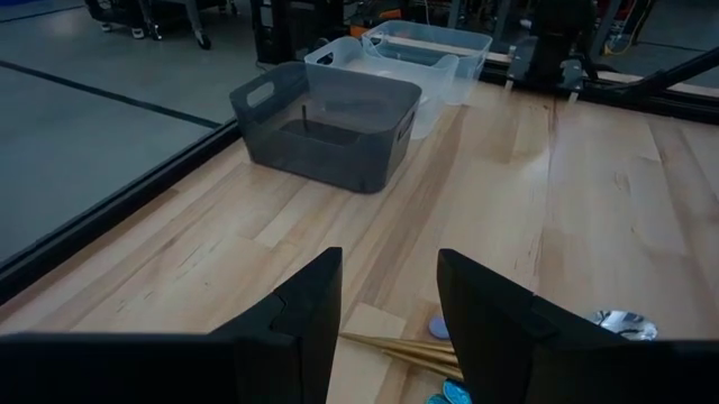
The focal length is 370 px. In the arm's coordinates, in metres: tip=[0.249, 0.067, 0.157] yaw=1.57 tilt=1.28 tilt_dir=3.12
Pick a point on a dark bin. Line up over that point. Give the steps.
Dark bin: pixel (326, 117)
Going straight down, the gripper lands: below the picture
Gap right in the picture ≈ -0.053 m
Gap up in the picture ≈ 0.413 m
Picture right, in the arm's axes = (cos(yaw), sin(yaw)) = (cos(1.57), sin(1.57)) = (0.001, 1.000)
Picture up, in the arm's axes = (-sin(yaw), cos(yaw)) = (-1.000, 0.001)
Move = gap right × picture right + gap up × picture up = -0.053 × (0.001, 1.000) + 0.413 × (-1.000, 0.001) = (-0.413, -0.053) m
Target = tip + move = (0.249, 0.067) + (-0.413, -0.053) = (-0.164, 0.014) m
Length of the move = √((-0.413)² + (-0.053)²) = 0.416 m
Lined up already (within 0.02 m)? 0.416 ≥ 0.02, so no
